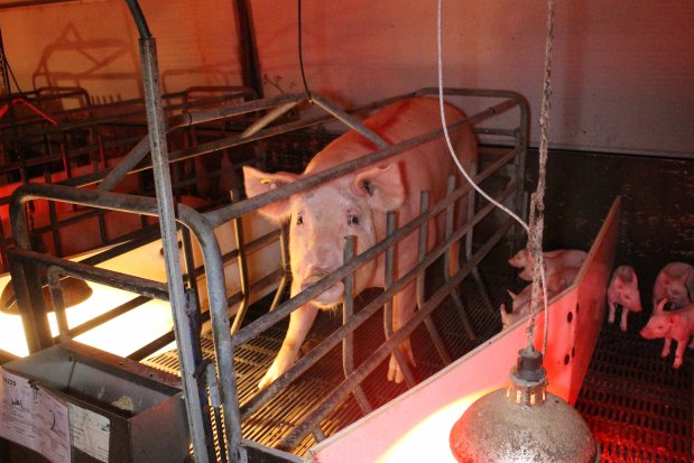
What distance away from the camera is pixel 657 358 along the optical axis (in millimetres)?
3632

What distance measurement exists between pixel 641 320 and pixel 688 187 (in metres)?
0.97

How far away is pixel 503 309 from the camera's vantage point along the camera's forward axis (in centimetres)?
333

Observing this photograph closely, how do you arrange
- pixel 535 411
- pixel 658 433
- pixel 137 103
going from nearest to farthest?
pixel 535 411, pixel 658 433, pixel 137 103

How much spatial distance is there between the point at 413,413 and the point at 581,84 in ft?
11.1

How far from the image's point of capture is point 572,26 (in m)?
4.19

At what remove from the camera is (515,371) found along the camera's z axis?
1242mm

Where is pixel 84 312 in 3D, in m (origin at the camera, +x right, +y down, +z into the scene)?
(-1.34, 0.41, 3.11)

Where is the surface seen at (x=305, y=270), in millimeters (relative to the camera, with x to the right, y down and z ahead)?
(-193, 183, 2823)

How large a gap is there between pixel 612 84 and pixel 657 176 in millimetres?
721

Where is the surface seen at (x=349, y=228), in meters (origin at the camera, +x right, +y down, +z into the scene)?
(0.01, -0.02, 3.02)

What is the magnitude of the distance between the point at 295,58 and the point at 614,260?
3173 mm

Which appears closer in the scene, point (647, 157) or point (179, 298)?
point (179, 298)

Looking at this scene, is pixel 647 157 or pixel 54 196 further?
pixel 647 157

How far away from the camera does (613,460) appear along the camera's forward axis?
2.80 meters

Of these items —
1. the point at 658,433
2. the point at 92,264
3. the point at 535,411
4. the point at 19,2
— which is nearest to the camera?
the point at 535,411

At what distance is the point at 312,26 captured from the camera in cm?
519

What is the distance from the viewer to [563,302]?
2261mm

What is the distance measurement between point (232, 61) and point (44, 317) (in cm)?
414

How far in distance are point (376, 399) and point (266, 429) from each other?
615 mm

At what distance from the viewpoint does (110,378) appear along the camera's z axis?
184 centimetres

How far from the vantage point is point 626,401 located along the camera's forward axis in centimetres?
323

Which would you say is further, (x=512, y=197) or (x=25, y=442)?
(x=512, y=197)
